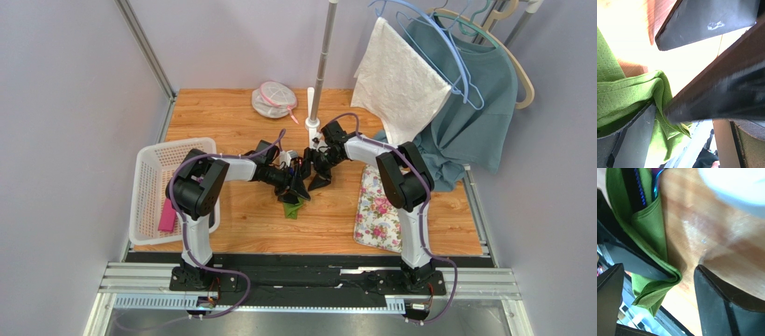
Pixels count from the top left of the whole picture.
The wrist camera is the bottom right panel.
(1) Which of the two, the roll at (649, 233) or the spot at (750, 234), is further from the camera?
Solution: The roll at (649, 233)
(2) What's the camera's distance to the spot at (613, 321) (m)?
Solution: About 0.115m
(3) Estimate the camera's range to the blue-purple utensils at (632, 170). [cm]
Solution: About 11.1cm
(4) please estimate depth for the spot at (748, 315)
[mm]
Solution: About 60mm
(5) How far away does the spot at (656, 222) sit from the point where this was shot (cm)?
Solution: About 13.9cm
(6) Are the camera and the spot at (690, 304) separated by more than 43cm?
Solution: No
